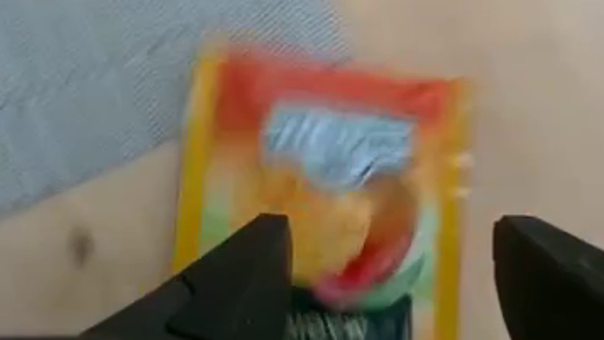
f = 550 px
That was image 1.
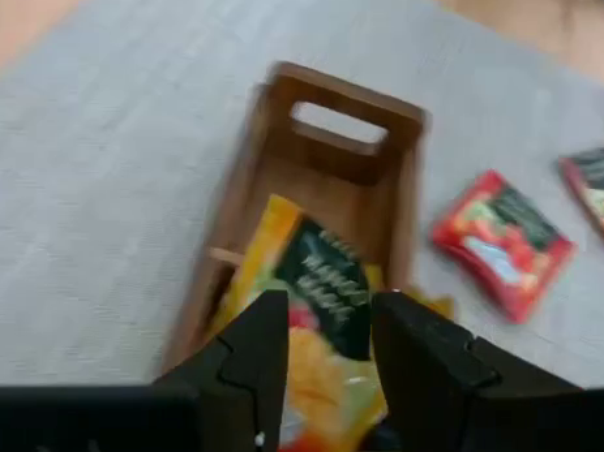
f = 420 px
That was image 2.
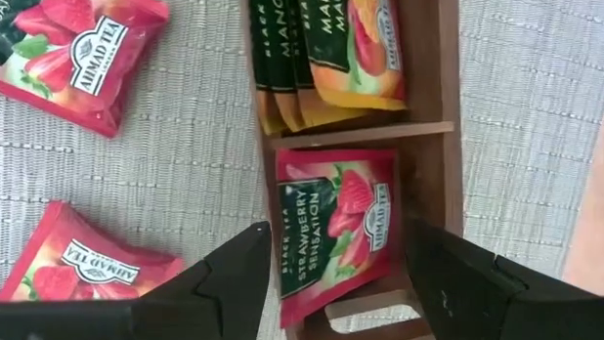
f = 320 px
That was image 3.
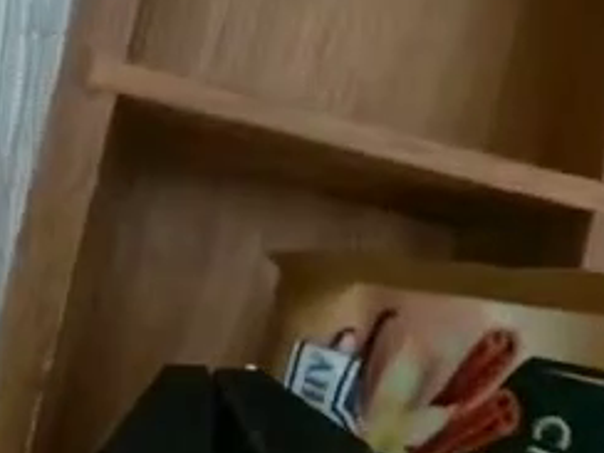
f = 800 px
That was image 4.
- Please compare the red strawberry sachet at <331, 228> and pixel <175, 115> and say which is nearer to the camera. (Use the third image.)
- The red strawberry sachet at <331, 228>
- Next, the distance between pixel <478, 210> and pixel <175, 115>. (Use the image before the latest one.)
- Approximately 0.181 metres
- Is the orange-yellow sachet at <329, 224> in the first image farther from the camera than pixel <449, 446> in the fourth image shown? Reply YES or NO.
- YES
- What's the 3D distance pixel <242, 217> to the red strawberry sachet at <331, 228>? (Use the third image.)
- Approximately 0.063 metres
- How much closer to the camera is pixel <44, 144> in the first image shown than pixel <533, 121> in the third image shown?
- 0.077 metres
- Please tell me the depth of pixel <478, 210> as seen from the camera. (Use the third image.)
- Approximately 0.192 metres
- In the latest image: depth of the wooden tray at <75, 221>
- Approximately 0.102 metres
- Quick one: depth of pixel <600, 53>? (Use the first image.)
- Approximately 0.148 metres
